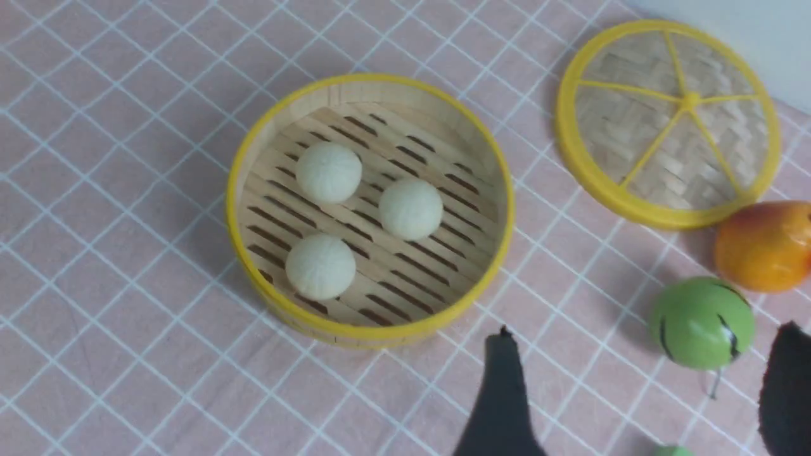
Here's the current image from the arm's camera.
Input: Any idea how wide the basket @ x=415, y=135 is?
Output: 217 millimetres
